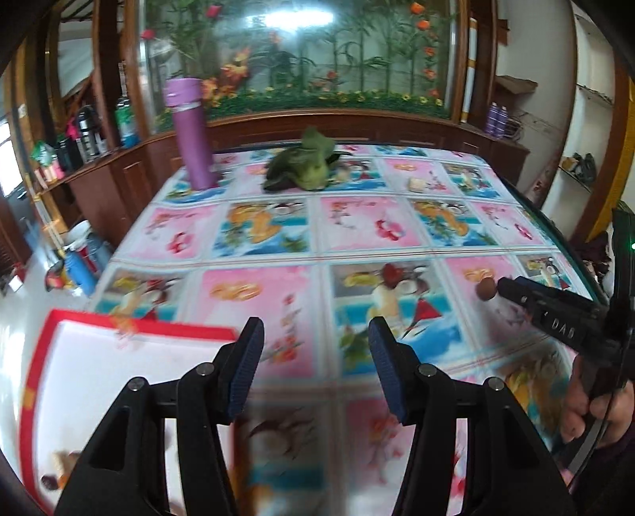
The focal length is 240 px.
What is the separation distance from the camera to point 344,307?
0.232 metres

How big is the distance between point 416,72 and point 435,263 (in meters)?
1.350

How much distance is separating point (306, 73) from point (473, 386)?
135.1cm

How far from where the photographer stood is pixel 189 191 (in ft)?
1.359

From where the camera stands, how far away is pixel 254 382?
178 millimetres

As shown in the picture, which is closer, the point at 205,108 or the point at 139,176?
the point at 205,108

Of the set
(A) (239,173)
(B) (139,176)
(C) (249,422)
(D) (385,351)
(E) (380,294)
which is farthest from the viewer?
(B) (139,176)

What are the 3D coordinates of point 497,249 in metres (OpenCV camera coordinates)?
(0.275, -0.019, 0.292)

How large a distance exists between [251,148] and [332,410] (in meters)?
0.586

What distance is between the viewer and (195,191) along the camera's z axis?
412 millimetres

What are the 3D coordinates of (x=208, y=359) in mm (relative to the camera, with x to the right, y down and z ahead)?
(-92, 85, 186)

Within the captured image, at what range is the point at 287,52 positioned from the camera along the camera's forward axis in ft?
2.851

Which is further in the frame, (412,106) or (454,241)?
(412,106)

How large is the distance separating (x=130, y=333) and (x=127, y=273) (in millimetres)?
108

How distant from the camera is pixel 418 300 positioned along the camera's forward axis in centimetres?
23.5

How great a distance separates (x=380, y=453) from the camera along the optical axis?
133 millimetres

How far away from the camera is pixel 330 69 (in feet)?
3.159

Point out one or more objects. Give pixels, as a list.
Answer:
- glass panel [293,19]
- red tray [35,357]
